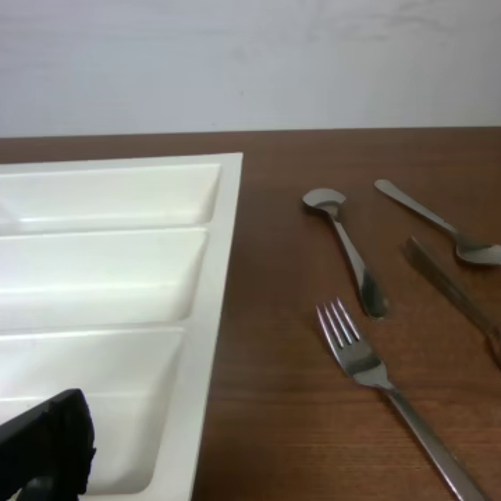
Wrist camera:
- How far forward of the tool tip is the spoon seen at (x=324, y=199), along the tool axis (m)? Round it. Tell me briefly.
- 0.35 m forward.
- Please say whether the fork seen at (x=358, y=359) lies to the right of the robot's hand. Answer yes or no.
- yes
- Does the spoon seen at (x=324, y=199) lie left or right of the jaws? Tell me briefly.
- Going by the photo, right.
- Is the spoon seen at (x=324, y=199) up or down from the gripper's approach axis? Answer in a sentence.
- Go down.
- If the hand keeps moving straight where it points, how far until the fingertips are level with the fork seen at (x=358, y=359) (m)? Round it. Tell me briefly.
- Around 0.17 m to go.
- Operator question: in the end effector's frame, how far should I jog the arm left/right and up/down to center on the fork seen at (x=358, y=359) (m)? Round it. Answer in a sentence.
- It's 0.03 m right and 0.12 m down in the gripper's frame.
